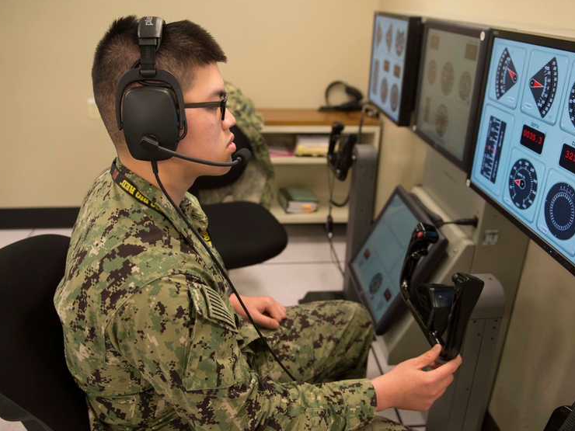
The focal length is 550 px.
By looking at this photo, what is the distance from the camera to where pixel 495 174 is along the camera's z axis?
1.36 metres

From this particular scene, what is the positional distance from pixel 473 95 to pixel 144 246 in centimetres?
95

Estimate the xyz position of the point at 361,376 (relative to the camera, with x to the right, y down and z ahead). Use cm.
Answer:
(20, 43, 145)

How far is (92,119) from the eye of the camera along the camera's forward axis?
10.2 feet

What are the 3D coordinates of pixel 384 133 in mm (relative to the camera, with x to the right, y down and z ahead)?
(531, -447, 3044)

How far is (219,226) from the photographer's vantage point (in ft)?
7.17

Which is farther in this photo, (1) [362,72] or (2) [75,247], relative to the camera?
(1) [362,72]

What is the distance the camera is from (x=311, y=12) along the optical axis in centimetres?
306

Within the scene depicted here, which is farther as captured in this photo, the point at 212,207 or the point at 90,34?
the point at 90,34

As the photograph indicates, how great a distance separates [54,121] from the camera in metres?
3.12

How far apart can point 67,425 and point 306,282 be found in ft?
6.14

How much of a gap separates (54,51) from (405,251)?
2249mm

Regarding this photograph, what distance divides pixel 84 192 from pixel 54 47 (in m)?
0.83

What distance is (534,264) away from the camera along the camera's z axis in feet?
5.00

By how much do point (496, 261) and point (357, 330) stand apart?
0.47 metres

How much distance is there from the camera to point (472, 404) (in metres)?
1.33

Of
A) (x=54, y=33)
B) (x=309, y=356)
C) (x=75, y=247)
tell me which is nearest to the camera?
(x=75, y=247)

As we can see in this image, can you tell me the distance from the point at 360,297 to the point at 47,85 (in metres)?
2.14

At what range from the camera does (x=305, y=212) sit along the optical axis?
3.20 m

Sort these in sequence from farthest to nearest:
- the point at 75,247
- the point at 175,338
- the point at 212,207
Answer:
the point at 212,207
the point at 75,247
the point at 175,338

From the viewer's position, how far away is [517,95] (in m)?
1.23

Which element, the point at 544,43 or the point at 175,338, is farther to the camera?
the point at 544,43

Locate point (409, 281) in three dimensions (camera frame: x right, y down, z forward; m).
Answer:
(0.31, 0.17, 1.38)
